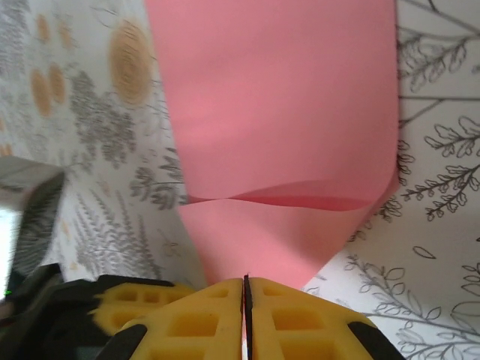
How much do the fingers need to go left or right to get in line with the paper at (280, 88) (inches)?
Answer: 0.5 in to the right
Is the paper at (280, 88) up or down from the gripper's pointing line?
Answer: up
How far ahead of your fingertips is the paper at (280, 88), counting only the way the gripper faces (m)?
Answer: 0.034 m
